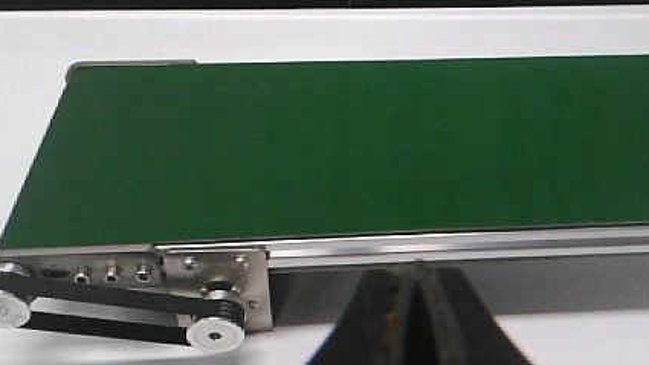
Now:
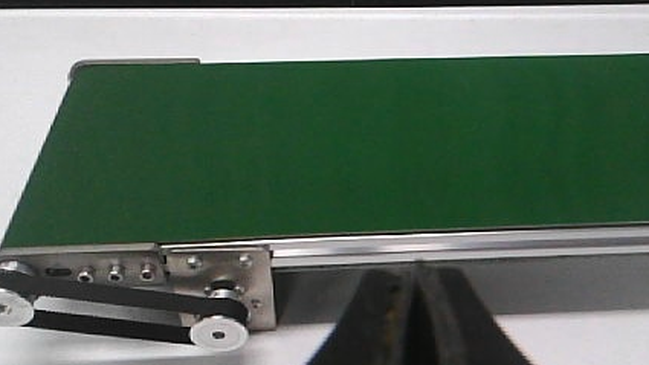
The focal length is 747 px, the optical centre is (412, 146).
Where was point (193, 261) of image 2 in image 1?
[189, 262]
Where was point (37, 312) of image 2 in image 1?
[33, 313]
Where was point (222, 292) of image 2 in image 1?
[218, 293]
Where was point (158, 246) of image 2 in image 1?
[154, 247]
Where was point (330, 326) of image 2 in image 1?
[329, 326]
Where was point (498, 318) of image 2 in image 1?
[498, 318]
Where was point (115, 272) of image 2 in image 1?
[111, 273]
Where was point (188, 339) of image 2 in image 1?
[185, 340]
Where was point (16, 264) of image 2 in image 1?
[12, 266]
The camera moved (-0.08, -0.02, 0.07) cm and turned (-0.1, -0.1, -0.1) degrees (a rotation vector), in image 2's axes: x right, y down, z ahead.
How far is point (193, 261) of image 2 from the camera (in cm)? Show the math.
Same point in image 1: (189, 262)
Lens distortion: small
With the camera's turn undone = (189, 262) rotated by (0.1, 0.1, 0.1) degrees = (190, 260)
Shift in x = 190 - 193 = -3 px, too small to triangulate
Estimated depth ≈ 36.8 cm
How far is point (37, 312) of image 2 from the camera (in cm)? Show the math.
Same point in image 1: (33, 313)
Lens distortion: small
With the camera's turn undone = (33, 313) rotated by (0.1, 0.1, 0.1) degrees = (34, 311)
Shift in x = 34 - 37 = -3 px, too small to triangulate
Estimated depth ≈ 35.9 cm
